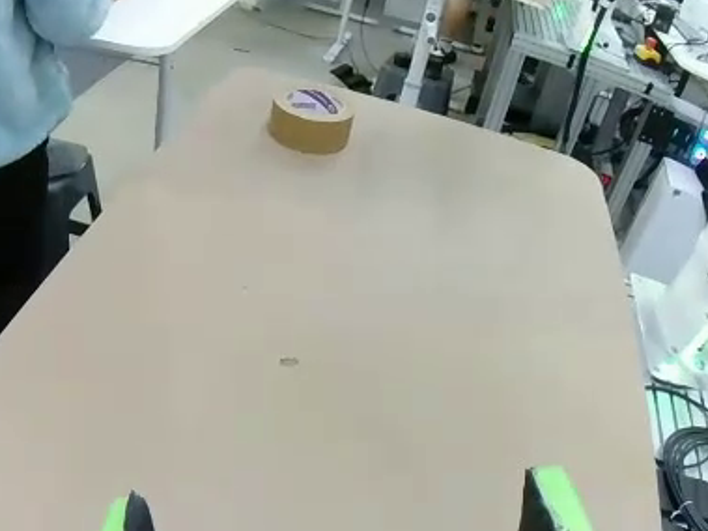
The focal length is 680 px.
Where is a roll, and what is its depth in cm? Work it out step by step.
Pixel: (311, 120)
Edges: (271, 111), (349, 129)
Span in the image = √((349 − 271)² + (129 − 111)²) = 80 px
Physical span ≈ 10.3 cm
Distance = focal length × physical span / span in the image = 680 × 10.3 / 80 = 87.6 cm
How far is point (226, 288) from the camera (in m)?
0.636
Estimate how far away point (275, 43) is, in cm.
338.9
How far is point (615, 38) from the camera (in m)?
2.142
